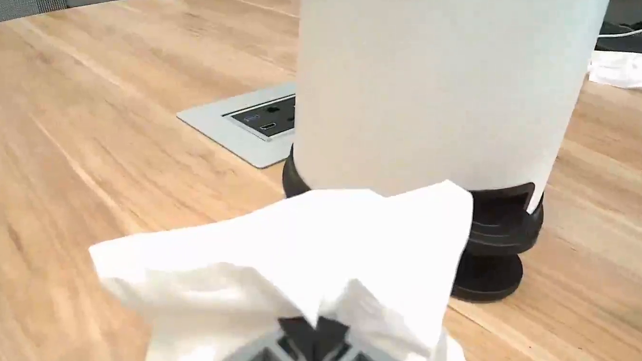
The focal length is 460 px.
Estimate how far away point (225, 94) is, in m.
0.449
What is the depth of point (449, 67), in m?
0.205
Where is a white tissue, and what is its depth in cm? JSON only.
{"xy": [364, 259], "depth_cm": 11.9}
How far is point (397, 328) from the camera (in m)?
0.117
